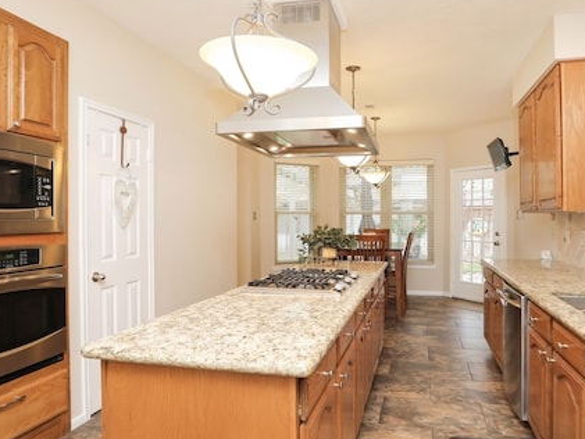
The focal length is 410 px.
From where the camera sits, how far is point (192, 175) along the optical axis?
12.9 feet

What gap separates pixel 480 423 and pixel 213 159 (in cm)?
323

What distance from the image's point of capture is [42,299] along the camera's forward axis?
2.40 metres

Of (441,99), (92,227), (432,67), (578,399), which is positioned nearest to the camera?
(578,399)

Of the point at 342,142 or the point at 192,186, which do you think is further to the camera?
the point at 192,186

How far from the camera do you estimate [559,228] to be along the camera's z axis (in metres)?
3.57

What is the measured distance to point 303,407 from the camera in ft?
4.08

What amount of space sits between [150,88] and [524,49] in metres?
3.00

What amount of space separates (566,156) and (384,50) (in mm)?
1581

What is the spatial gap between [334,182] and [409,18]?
4.39 meters

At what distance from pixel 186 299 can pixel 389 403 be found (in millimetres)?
1998

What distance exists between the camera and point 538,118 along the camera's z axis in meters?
3.05

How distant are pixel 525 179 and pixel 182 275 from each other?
3.14 metres

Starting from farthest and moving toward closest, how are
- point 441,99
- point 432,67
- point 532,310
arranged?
point 441,99
point 432,67
point 532,310

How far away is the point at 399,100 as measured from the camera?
479 cm

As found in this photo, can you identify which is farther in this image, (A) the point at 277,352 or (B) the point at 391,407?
(B) the point at 391,407

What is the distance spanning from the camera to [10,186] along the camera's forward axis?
2220mm

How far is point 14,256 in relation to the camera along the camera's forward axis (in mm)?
2245

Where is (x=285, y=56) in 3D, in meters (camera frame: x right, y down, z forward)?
(-0.02, -0.59, 1.50)

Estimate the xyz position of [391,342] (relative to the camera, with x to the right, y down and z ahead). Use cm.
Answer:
(103, 127, 424)

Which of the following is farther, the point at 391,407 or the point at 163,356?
the point at 391,407

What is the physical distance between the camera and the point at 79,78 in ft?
8.74

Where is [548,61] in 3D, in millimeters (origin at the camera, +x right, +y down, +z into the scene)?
(1777, -1095, 2756)
